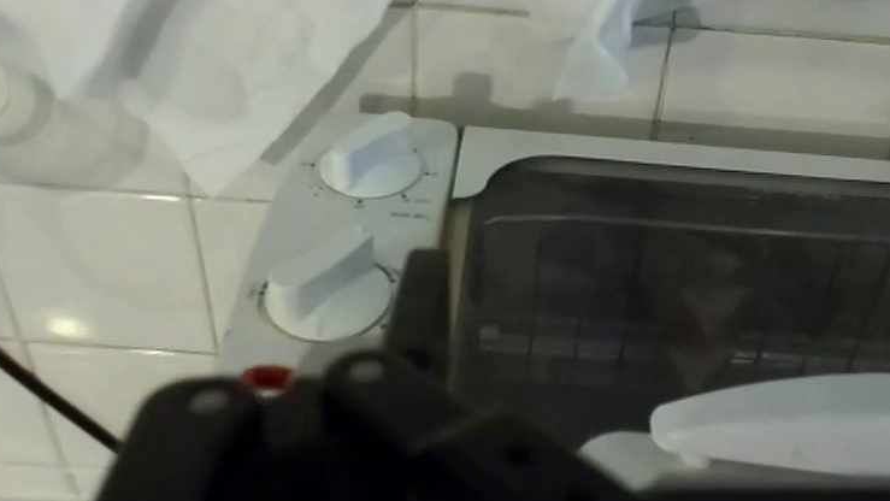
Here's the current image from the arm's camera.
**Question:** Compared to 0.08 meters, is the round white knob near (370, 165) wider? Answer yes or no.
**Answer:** no

